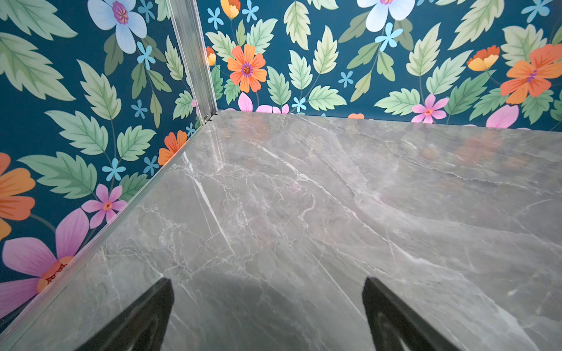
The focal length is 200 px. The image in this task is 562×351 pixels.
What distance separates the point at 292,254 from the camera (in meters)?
0.201

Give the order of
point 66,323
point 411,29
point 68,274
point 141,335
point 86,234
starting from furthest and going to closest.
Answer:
point 411,29
point 86,234
point 68,274
point 66,323
point 141,335

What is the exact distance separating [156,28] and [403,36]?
41.3cm

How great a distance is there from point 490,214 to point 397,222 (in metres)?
0.107

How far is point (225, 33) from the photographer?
0.391 metres

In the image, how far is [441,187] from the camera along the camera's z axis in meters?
0.257

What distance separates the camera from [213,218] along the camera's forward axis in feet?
0.781

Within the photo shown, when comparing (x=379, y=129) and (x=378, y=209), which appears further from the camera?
(x=379, y=129)

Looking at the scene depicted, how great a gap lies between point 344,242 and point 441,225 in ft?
0.363

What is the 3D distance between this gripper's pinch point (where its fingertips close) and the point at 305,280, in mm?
100

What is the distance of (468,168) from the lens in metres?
0.282

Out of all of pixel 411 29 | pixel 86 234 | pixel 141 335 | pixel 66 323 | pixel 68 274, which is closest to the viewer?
pixel 141 335

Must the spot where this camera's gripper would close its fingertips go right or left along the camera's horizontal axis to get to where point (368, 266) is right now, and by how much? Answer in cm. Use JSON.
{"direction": "right", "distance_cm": 9.2}

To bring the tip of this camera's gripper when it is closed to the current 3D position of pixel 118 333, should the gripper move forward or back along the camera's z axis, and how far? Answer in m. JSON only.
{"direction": "back", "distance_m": 0.032}

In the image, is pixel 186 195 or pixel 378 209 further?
pixel 186 195

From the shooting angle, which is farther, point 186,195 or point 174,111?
point 174,111

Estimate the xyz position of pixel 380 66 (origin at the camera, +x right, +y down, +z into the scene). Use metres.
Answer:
(0.199, -0.189, 0.360)

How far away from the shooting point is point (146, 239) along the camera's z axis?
0.223 metres

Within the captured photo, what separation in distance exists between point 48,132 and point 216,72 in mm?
308

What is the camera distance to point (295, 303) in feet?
0.555

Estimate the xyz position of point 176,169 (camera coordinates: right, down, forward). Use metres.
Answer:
(-0.152, -0.011, 0.315)

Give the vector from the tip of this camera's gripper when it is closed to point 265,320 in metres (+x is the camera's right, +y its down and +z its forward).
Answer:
(-0.005, 0.060, 0.066)

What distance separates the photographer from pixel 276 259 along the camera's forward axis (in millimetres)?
197

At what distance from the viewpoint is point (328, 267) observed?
0.189 m

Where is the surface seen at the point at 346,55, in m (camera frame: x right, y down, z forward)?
(0.137, -0.210, 0.362)

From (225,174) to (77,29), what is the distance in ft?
0.770

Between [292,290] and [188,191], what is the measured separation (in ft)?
0.603
